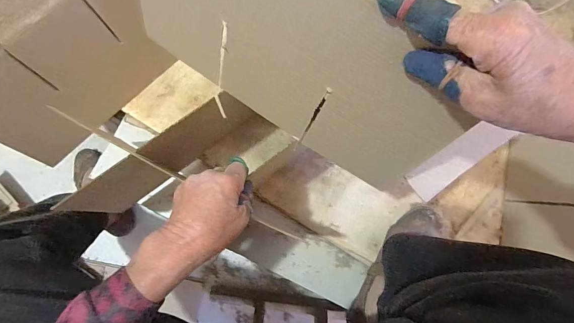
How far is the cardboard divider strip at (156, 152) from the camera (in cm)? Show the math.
Edge pixels: (77, 211), (240, 102)
True size ≈ 26.7 cm
Apparent size = √((240 - 77)² + (211 - 102)²) = 196 px
Focal length ≈ 330 px
Depth = focal length · true size / apparent size = 330 · 26.7 / 196 = 45.0 cm
